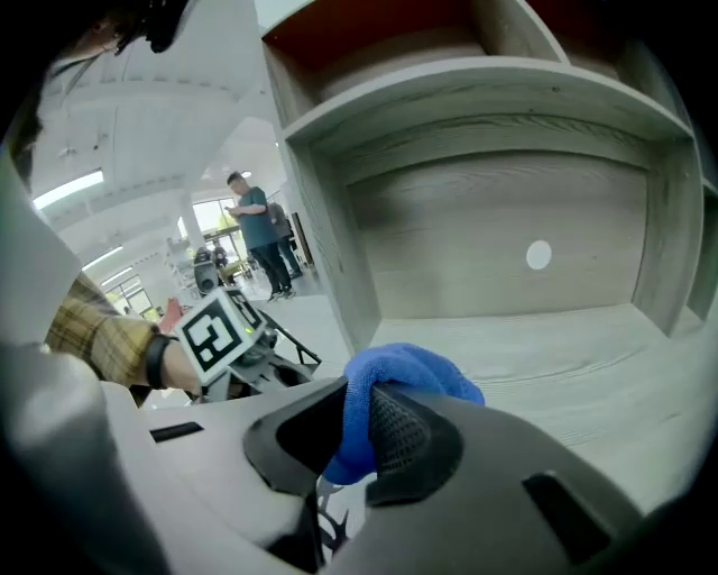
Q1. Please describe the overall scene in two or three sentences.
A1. A gripper holds a blue cloth in front of a pale wood-grain shelving unit with empty compartments. To the left, an arm in a yellow plaid sleeve is beside a device bearing a black-and-white marker. In the background, a man in a dark teal shirt stands in a bright, white-walled room.

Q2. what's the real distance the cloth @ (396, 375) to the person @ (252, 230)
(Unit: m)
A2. Approximately 2.20m.

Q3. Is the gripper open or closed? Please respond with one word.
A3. Closed

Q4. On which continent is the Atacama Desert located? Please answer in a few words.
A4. South America

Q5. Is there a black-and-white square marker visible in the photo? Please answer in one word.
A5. Yes

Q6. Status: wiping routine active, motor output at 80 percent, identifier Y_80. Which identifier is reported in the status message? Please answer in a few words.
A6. Y_80

